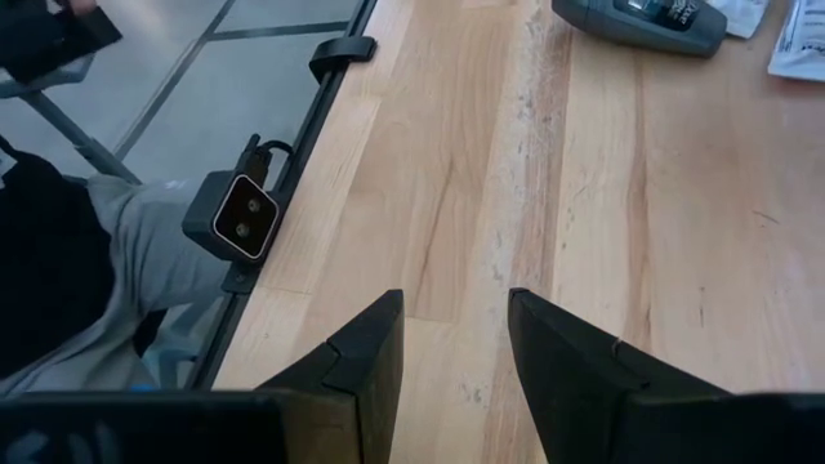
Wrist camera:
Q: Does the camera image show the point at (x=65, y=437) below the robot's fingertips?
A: yes
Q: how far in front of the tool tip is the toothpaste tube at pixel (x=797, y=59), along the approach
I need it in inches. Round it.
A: 7
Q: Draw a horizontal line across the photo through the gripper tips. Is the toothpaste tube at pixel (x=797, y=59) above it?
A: yes
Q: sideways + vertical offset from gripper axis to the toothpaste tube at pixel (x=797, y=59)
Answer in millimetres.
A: right 217, up 67
